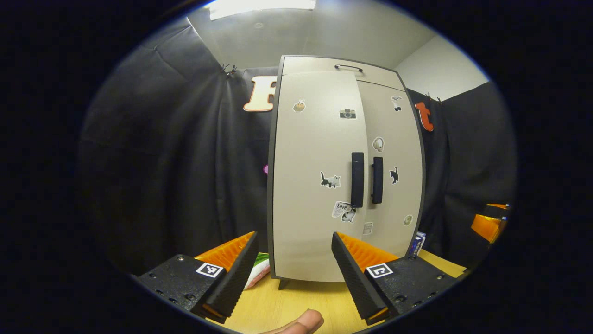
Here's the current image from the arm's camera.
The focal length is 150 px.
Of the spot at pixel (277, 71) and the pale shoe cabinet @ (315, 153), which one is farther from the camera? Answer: The spot at pixel (277, 71).
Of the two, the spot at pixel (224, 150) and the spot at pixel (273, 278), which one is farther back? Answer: The spot at pixel (224, 150).
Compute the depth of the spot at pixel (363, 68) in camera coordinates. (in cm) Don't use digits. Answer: Forty-three centimetres.
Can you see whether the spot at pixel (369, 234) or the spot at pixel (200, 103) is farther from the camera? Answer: The spot at pixel (200, 103).
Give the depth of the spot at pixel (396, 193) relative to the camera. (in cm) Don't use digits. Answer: Thirty-eight centimetres.
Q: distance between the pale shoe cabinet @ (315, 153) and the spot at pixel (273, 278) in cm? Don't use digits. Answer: Forty-eight centimetres.
